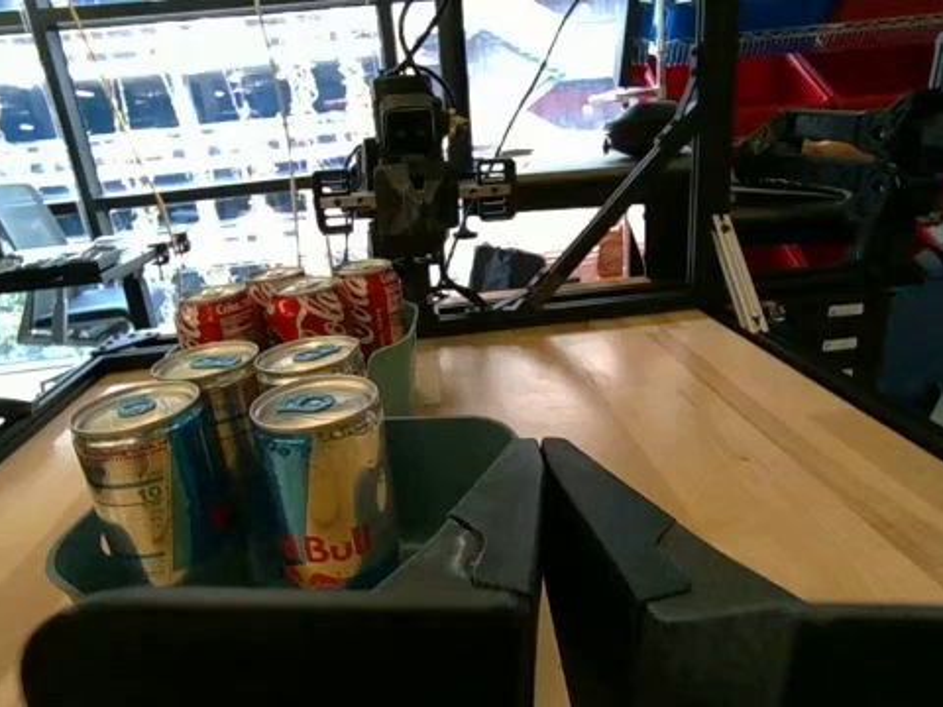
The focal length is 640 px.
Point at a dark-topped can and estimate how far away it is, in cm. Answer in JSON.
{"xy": [144, 429], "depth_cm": 25.5}
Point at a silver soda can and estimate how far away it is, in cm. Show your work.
Pixel: (319, 421)
Edge pixels: (270, 493), (390, 473)
Size in pixels = sqrt((390 - 270)^2 + (493 - 473)^2) = 122 px
Physical size ≈ 4.8 cm
Distance from the camera = focal length * physical size / size in pixels = 640 * 4.8 / 122 = 25.2 cm
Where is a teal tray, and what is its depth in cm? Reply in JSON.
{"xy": [444, 448], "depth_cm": 37.5}
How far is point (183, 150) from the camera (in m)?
3.380
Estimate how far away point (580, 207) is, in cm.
110.8
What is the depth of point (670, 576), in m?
0.061
